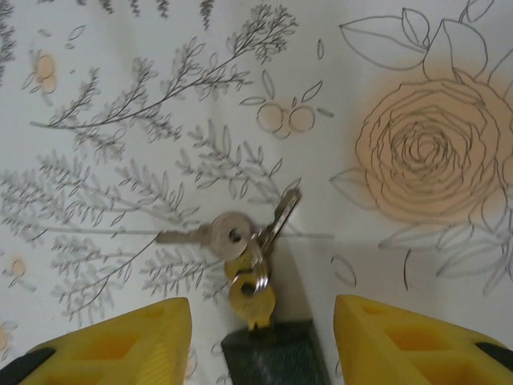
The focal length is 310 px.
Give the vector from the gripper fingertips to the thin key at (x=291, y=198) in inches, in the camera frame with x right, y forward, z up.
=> (0.4, 0.4, 1.3)
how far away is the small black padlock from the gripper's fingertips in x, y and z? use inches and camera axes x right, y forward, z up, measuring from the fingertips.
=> (0.2, 0.1, -0.6)
